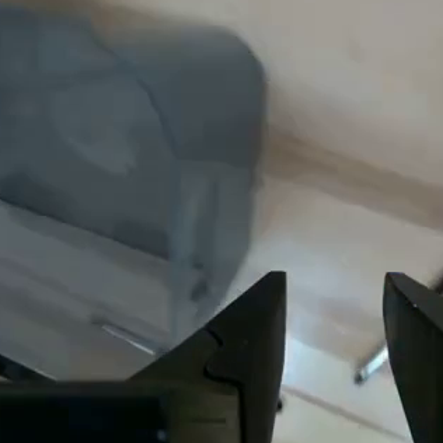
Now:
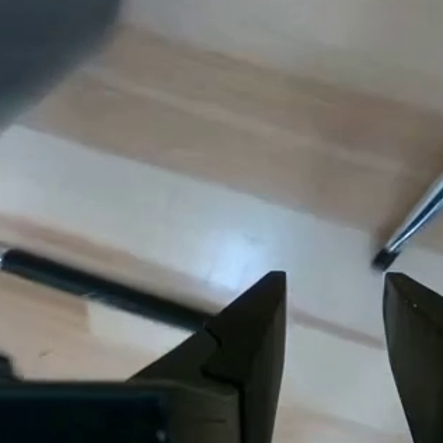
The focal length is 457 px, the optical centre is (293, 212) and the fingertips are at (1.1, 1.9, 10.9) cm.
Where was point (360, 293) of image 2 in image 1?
[349, 395]
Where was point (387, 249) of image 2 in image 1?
[361, 375]
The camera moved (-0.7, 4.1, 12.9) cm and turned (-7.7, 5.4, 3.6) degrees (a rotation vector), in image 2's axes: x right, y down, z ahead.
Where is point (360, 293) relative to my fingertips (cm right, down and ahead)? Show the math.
Match in image 1: (349, 395)
Lens distortion: small
Corrected for the turn = (349, 395) rotated by (7.7, -5.4, -3.6) degrees = (313, 324)
Parallax in x = 313 - 360 = -47 px
Pixels from centre = 313 - 293 = 20 px
Depth = (focal length * move right - pixels from centre * move ahead) / parallax = (457 * (-0.7) - 20 * 12.9) / (-47) = (-319.9 - 258) / (-47) = -577.9 / (-47) = 12.3 cm
Right of the camera = (x - centre x) * depth / focal length = (360 - 293) * 12.3 / 457 = 1.8 cm
Down from the camera = (y - centre y) * depth / focal length = (293 - 212) * 12.3 / 457 = 2.2 cm
From the fingertips = (right, down, depth) - fingertips = (1.8, 2.2, 12.3) - (1.1, 1.9, 10.9) = (0.7, 0.3, 1.4) cm
If I closed now, would that point be between the fingertips? maybe
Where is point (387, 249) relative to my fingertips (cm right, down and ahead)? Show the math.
Match in image 1: (361, 375)
Lens distortion: small
Corrected for the turn = (361, 375) rotated by (7.7, -5.4, -3.6) degrees = (323, 304)
Parallax in x = 323 - 387 = -64 px
Pixels from centre = 323 - 293 = 30 px
Depth = (focal length * move right - pixels from centre * move ahead) / parallax = (457 * (-0.7) - 30 * 12.9) / (-64) = (-319.9 - 387) / (-64) = -706.9 / (-64) = 11.0 cm
Right of the camera = (x - centre x) * depth / focal length = (387 - 293) * 11.0 / 457 = 2.3 cm
Down from the camera = (y - centre y) * depth / focal length = (249 - 212) * 11.0 / 457 = 0.9 cm
From the fingertips = (right, down, depth) - fingertips = (2.3, 0.9, 11.0) - (1.1, 1.9, 10.9) = (1.2, -1.0, 0.1) cm
If I closed now, would that point be between the fingertips? yes
